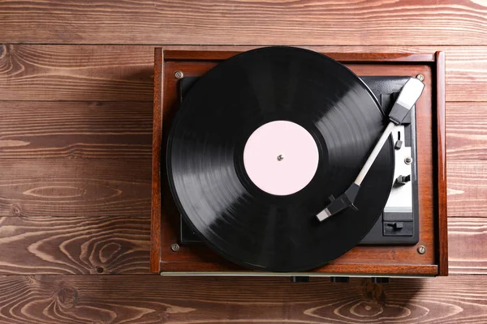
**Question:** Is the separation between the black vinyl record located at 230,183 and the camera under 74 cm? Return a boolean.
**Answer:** false

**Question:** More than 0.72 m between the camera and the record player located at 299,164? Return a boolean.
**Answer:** true

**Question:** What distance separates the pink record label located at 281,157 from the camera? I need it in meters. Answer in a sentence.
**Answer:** Along the camera's viewing axis, the pink record label located at 281,157 is 0.990 m out.

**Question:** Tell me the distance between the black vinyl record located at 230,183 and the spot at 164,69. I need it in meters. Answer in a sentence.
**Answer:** Between the black vinyl record located at 230,183 and the spot at 164,69, the distance is 0.191 m.

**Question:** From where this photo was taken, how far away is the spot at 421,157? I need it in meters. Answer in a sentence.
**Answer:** The camera sees the spot at 421,157 at a depth of 1.007 m.

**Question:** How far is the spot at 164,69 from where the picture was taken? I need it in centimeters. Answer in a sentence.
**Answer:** The camera is separated from the spot at 164,69 by 102.4 cm.

